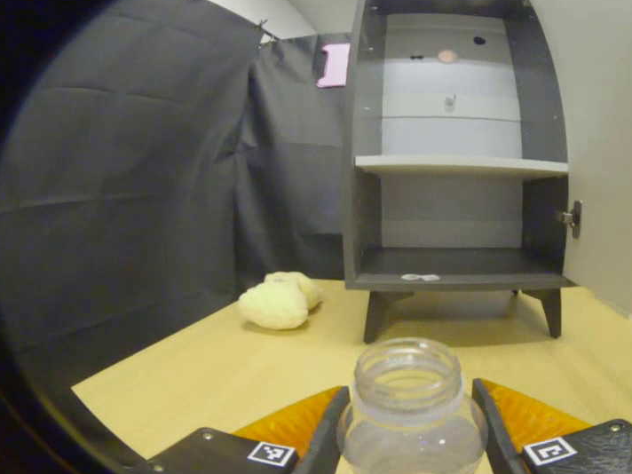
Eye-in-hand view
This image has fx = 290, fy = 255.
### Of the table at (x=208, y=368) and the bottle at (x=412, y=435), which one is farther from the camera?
the table

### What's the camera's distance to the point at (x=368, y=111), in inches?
20.0 in

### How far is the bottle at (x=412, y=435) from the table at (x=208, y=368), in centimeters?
43.7 cm

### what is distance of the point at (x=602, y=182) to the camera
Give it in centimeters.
22.1 cm

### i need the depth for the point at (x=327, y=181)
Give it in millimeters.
1132 mm

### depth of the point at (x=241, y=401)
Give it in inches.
13.0 in

